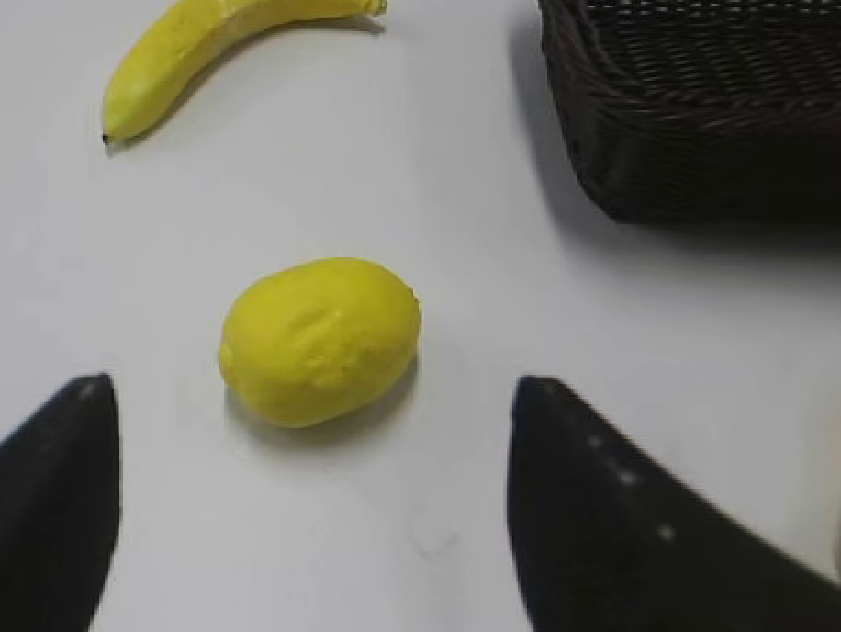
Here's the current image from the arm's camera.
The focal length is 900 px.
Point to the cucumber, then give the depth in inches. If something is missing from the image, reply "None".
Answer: None
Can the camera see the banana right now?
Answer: Yep
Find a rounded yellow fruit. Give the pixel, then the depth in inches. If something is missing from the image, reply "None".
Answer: (316, 338), 13.2 inches
